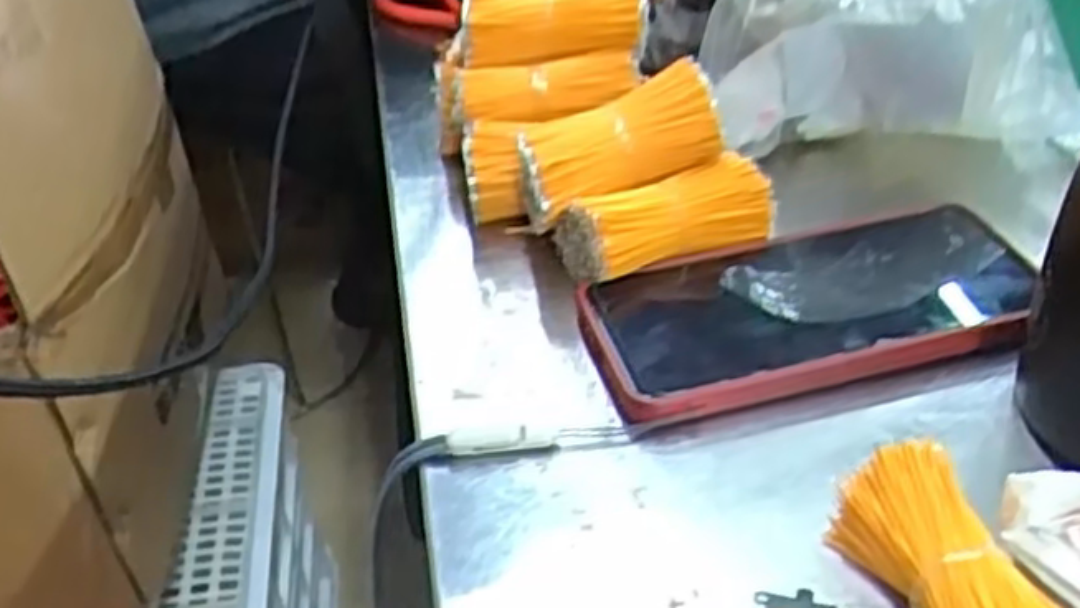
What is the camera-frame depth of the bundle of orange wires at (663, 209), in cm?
45.6
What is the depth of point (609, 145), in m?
0.44
